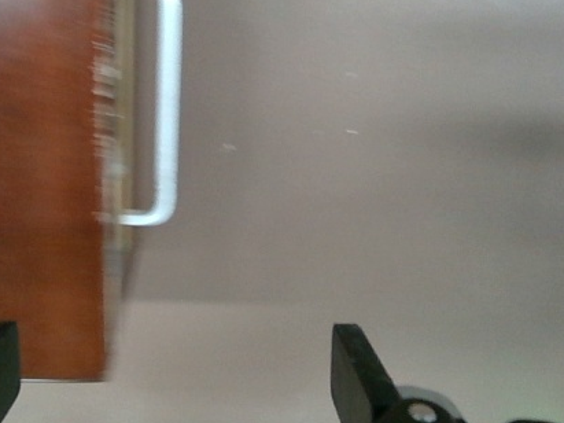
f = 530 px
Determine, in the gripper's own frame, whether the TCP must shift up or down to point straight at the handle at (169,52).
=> up
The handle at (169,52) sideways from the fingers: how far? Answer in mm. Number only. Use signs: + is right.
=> -15
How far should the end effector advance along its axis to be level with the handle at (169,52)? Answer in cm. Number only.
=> 18.6
